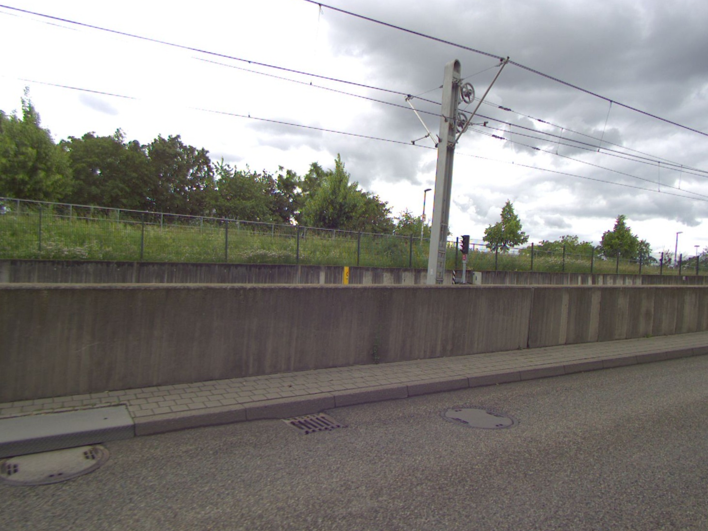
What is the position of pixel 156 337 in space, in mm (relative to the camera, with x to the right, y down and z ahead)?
(-2096, 730, 4969)

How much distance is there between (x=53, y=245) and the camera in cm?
1227

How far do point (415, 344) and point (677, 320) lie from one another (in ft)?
25.8

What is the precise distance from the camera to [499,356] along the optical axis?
724 cm

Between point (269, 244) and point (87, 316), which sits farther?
point (269, 244)

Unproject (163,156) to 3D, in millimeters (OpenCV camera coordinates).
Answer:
(-16363, -9014, 40178)

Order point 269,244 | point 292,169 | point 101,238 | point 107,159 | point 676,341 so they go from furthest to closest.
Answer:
1. point 292,169
2. point 107,159
3. point 269,244
4. point 101,238
5. point 676,341

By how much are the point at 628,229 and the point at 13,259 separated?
4549 cm

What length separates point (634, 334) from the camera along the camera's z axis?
395 inches

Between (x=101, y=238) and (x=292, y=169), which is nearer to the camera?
(x=101, y=238)

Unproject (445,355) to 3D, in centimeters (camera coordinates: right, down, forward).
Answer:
(134, 127, 710)

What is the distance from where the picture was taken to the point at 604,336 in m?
9.62

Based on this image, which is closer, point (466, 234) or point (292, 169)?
point (466, 234)

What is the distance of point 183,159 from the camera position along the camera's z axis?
4105 cm

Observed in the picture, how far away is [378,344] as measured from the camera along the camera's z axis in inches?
260

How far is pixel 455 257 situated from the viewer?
2028 centimetres

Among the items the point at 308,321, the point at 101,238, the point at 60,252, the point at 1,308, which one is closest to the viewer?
the point at 1,308

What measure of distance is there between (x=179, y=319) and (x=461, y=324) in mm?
4297

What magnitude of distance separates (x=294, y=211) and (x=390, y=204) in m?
13.5

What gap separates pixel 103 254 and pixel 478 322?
34.5ft

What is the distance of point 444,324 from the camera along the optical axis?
7.28 meters

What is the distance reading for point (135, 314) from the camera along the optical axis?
4854mm

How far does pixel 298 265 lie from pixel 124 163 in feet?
95.8
